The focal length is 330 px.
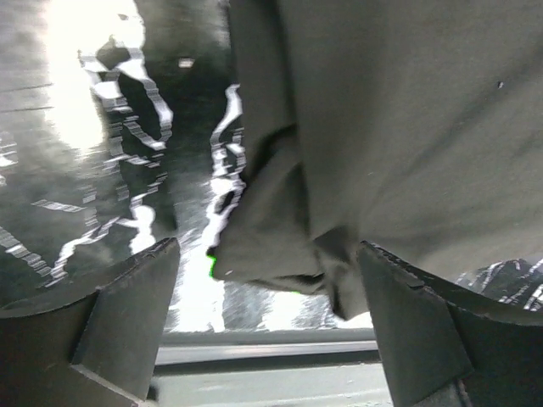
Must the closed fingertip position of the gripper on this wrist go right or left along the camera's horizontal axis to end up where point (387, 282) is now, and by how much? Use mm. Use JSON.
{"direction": "right", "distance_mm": 42}

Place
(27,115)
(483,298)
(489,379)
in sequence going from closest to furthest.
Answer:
(489,379) < (483,298) < (27,115)

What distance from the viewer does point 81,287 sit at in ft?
0.289

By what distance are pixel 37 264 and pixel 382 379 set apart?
273 mm

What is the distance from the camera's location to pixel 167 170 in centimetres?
13.9

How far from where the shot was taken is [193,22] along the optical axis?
112 millimetres

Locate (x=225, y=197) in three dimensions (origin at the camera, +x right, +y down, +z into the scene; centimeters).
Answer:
(-2.2, -0.4, 15.2)

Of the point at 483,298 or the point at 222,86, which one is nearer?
the point at 483,298

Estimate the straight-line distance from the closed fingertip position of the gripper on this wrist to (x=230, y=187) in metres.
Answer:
0.033

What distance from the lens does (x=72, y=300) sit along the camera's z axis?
78 mm

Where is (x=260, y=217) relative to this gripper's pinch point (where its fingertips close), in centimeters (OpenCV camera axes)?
(-0.4, -1.4, 0.3)

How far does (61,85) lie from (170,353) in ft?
0.531

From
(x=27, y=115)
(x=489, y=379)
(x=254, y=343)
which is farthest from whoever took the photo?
(x=254, y=343)

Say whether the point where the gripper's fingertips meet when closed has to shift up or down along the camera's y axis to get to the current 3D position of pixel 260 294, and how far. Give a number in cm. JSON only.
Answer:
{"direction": "down", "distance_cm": 3.2}

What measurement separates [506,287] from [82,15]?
1.023 ft

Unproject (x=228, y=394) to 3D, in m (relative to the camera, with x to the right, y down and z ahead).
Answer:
(-0.032, 0.138, 0.241)

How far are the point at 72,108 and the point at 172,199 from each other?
2.02 inches

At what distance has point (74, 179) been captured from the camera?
0.131 metres

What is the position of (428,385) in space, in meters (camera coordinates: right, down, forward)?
(0.041, 0.047, 0.085)

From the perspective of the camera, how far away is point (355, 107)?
0.131 meters

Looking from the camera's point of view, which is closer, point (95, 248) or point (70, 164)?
point (70, 164)

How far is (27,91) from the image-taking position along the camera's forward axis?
0.111 m

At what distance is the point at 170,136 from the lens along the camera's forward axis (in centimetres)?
13.1

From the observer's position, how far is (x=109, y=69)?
11.3 cm

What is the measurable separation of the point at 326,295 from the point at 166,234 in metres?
0.106

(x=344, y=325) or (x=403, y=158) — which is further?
(x=344, y=325)

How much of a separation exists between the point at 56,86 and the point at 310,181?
101mm
